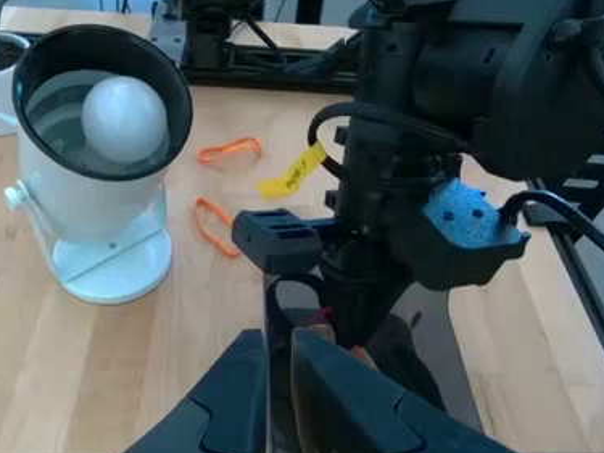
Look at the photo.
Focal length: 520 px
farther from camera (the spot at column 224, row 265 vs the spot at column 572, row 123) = spot at column 224, row 265
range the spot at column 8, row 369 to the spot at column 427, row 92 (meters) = 0.34
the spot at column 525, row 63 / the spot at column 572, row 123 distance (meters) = 0.04
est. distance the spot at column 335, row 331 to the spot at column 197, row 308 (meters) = 0.13
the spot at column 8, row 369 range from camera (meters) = 0.36
